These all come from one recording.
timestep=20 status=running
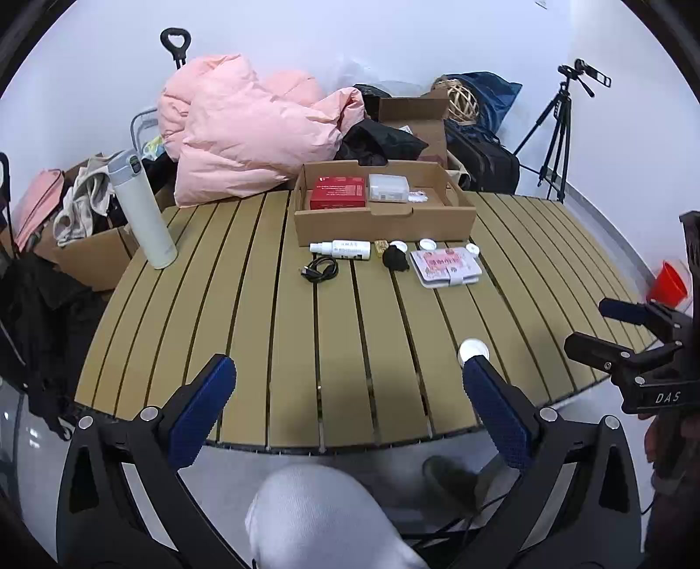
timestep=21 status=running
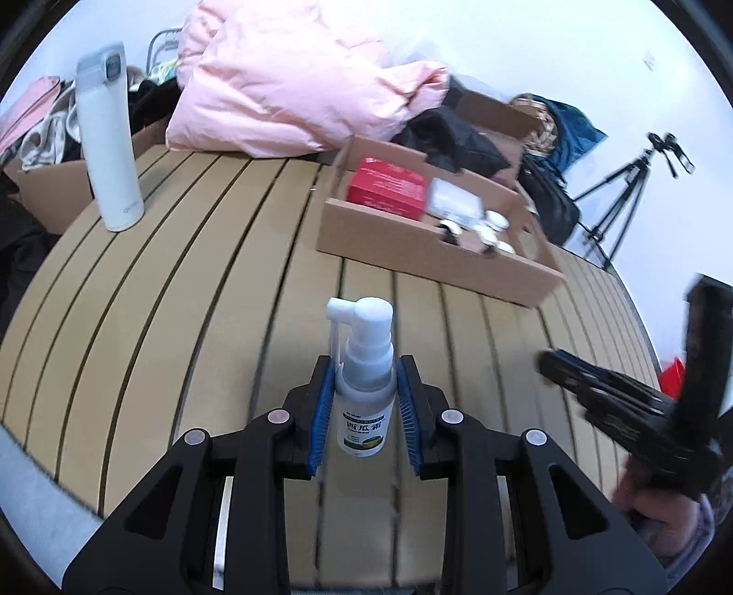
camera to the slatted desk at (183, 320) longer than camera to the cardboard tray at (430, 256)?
no
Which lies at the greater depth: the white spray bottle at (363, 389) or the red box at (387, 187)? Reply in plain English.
That's the red box.
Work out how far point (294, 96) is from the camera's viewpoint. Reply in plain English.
It's 0.314 m away.
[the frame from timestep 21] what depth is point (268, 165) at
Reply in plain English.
Estimated at 0.390 m.
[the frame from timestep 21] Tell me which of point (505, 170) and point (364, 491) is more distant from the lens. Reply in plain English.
Point (505, 170) is farther.
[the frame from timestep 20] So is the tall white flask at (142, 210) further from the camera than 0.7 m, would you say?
no
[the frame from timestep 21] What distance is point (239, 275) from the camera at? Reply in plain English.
Its depth is about 0.257 m.
